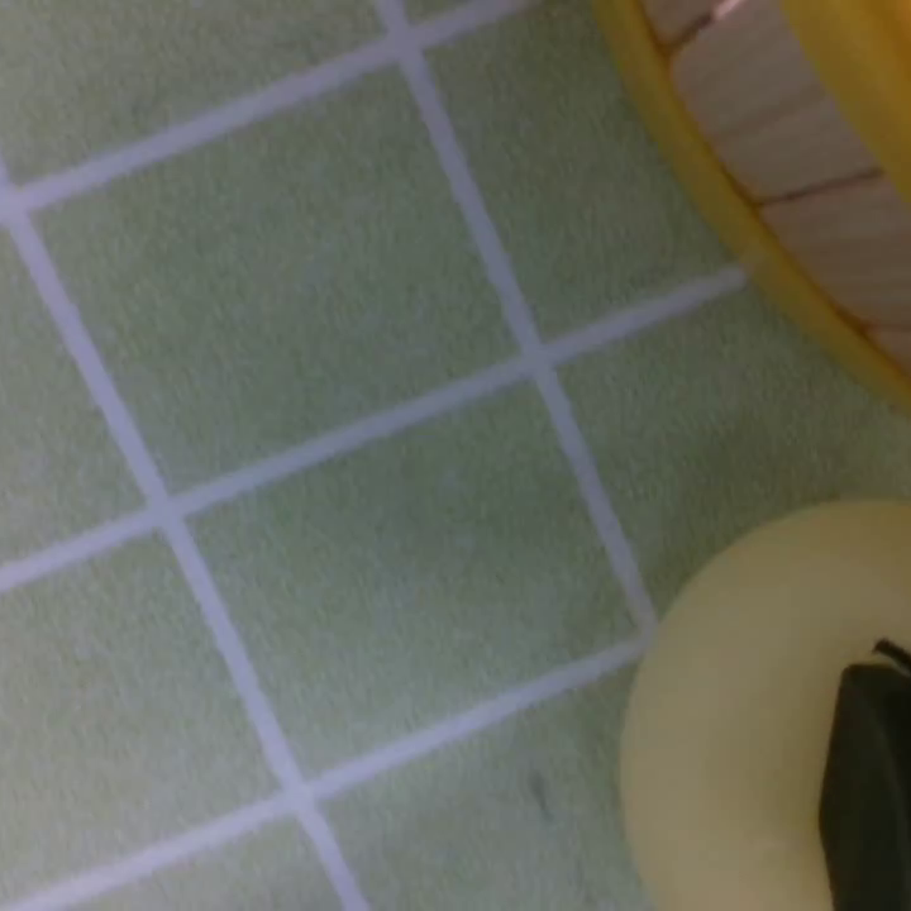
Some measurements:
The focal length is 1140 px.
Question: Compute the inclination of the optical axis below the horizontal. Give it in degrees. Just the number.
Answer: 81

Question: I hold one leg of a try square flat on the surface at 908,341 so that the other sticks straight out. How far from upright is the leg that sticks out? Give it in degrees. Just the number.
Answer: 84

